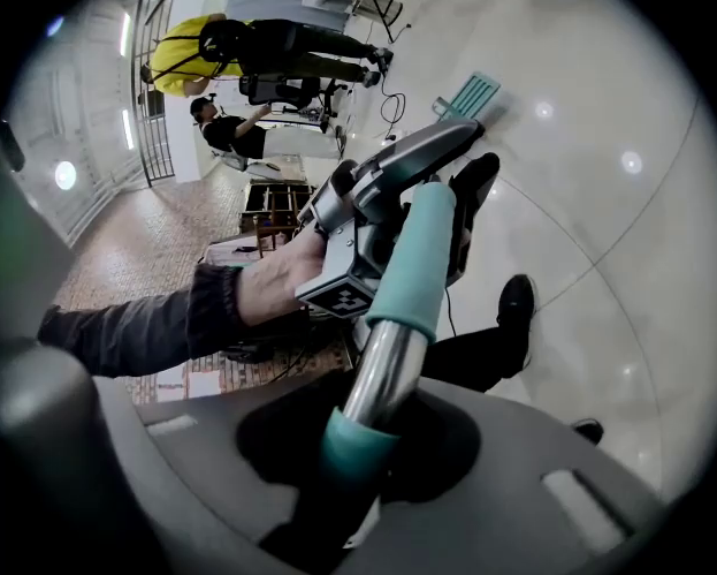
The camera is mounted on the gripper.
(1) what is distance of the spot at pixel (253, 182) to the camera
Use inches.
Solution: Roughly 79.3 inches from the viewpoint.
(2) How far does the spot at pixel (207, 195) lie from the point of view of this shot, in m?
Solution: Looks like 2.364 meters.
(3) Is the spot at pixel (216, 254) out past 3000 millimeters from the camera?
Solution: no
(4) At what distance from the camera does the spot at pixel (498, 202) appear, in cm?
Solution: 41.4 centimeters from the camera.
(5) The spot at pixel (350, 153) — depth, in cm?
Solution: I'd estimate 130.4 centimeters.
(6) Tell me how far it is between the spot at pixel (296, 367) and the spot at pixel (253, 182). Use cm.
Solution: It's about 243.8 centimeters.
